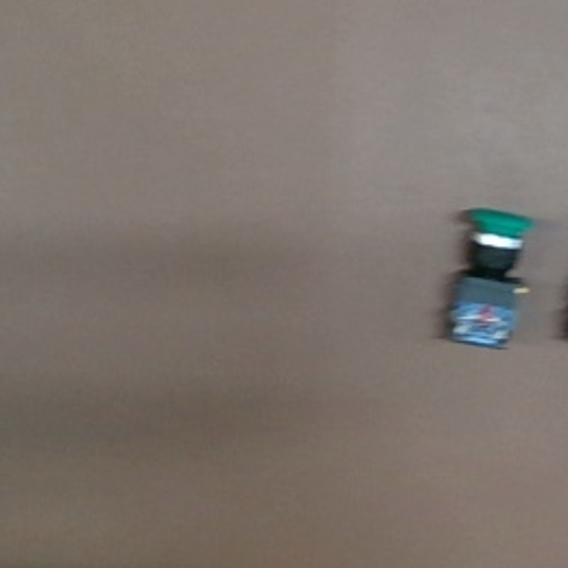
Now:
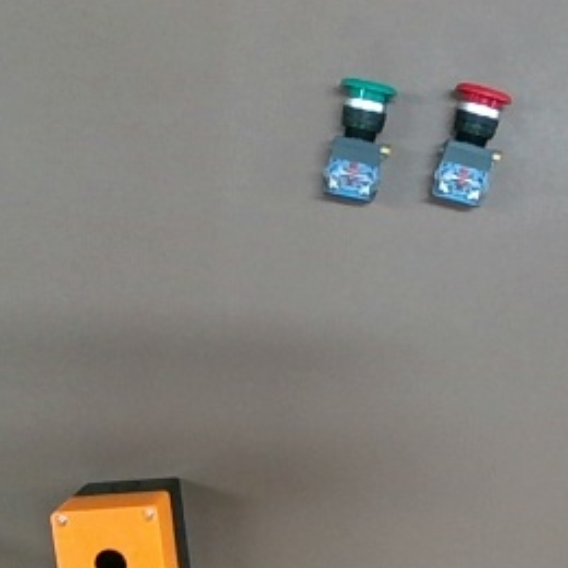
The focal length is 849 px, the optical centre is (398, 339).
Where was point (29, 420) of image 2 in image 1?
out of view
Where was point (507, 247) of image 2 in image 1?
out of view
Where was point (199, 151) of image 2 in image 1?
[306, 289]
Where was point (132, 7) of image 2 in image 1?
[227, 128]
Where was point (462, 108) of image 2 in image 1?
out of view
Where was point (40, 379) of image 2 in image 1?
[127, 541]
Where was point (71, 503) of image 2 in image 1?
out of view
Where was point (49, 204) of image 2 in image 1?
[134, 350]
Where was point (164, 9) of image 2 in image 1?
[265, 130]
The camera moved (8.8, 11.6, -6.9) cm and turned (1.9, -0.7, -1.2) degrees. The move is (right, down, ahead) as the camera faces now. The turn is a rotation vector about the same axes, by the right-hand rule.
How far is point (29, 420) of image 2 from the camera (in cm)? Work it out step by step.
In image 1: out of view, so can't triangulate
Estimated depth: about 61.2 cm
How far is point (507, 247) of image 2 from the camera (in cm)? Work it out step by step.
In image 1: out of view, so can't triangulate
Estimated depth: about 59.4 cm
